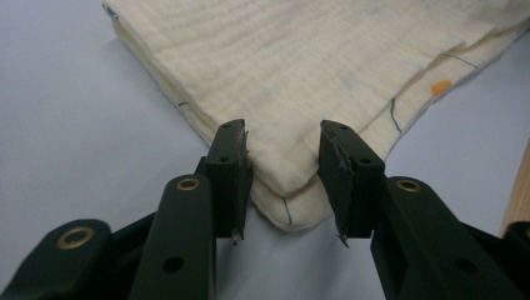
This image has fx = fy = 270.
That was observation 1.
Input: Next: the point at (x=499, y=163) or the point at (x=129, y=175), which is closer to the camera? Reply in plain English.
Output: The point at (x=129, y=175) is closest.
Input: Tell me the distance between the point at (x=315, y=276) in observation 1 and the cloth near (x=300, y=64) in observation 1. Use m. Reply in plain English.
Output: Around 0.104 metres, point to point.
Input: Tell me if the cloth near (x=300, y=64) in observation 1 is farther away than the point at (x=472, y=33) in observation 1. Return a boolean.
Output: false
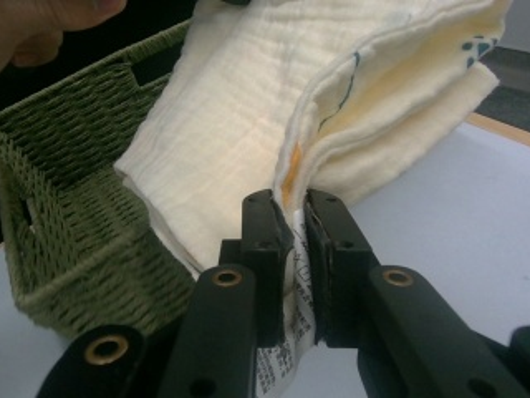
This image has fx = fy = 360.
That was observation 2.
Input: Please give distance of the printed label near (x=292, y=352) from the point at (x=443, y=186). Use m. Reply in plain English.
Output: Somewhere around 0.290 metres.
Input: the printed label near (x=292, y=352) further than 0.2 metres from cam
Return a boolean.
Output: false
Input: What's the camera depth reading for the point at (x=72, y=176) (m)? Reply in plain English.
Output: Roughly 0.419 metres.
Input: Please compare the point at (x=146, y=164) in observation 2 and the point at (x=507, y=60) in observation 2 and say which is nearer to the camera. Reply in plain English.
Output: The point at (x=146, y=164) in observation 2 is closest.
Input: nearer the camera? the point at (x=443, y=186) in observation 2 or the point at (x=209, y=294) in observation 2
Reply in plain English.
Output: Closer: the point at (x=209, y=294) in observation 2
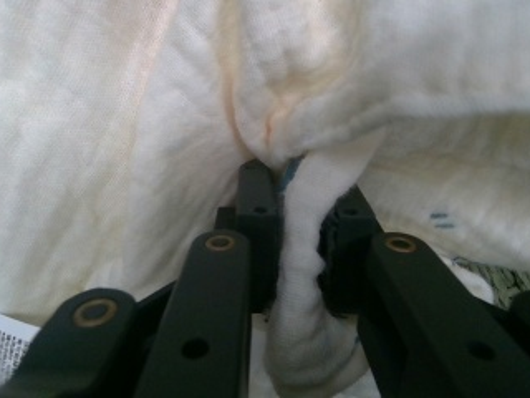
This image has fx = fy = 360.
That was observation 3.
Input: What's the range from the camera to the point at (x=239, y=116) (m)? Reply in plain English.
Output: Somewhere near 0.106 metres.
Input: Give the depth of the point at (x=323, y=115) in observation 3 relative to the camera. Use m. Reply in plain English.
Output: Looks like 0.092 metres.
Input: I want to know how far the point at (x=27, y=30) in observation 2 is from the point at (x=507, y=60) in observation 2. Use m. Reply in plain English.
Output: They're about 1.787 metres apart.
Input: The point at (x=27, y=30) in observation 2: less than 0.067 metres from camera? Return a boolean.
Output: false
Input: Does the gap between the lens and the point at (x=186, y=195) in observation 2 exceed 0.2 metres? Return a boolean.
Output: false
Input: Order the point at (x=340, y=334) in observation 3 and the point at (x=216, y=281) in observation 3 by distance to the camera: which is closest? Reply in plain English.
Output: The point at (x=216, y=281) in observation 3 is nearer the lens.
